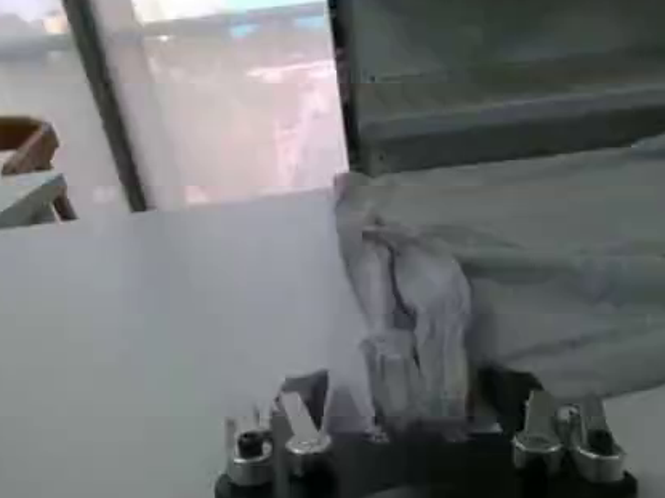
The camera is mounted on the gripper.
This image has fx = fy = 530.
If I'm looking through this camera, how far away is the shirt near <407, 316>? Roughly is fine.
26 centimetres
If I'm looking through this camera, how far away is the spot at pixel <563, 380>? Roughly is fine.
22 centimetres
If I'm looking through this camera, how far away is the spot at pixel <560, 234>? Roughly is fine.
33 centimetres
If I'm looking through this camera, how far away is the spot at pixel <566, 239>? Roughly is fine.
32 centimetres
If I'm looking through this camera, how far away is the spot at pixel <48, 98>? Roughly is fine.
163 centimetres
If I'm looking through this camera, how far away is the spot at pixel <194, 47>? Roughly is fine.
153 centimetres
